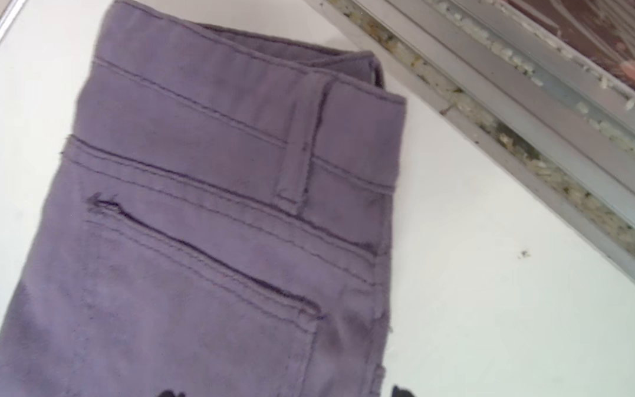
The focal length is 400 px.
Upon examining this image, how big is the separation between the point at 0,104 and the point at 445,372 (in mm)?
324

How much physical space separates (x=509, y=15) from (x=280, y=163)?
15.2 centimetres

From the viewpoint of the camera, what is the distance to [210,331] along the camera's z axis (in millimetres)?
179

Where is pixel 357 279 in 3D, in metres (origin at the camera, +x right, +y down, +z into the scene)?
(0.016, 0.032, 0.170)

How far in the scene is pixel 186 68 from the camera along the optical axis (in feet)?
0.574

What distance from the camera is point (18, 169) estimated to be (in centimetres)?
25.5

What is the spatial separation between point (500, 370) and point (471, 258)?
1.66 inches

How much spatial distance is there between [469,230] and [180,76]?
0.142 m

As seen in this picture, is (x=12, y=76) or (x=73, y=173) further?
(x=12, y=76)

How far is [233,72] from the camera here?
17.3 centimetres

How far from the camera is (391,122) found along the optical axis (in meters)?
0.167

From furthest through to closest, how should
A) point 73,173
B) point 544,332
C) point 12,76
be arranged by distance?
point 12,76 → point 73,173 → point 544,332

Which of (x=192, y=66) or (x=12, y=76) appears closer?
(x=192, y=66)

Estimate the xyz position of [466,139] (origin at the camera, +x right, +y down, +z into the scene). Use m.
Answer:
(0.064, -0.024, 0.178)

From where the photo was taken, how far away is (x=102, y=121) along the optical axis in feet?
0.596

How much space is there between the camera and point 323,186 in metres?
0.169

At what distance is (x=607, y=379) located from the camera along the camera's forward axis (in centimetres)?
15.8
